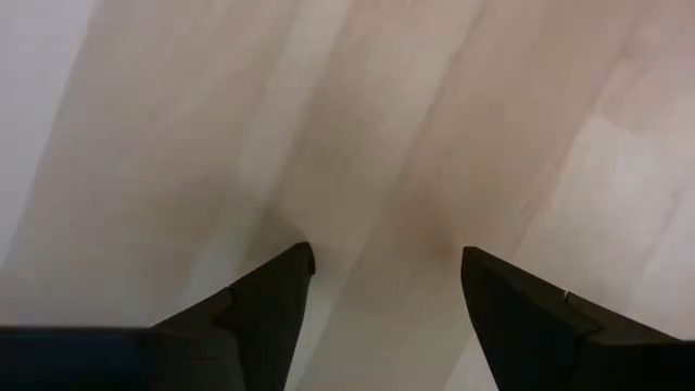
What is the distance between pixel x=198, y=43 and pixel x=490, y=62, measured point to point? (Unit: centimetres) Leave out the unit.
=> 7.7
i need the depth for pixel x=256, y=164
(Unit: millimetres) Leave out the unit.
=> 96
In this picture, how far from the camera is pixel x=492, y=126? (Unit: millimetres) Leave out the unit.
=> 100
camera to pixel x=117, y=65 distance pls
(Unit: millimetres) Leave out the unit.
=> 87
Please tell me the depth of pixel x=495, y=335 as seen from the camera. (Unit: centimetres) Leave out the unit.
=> 8.4
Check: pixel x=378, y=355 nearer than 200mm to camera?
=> yes
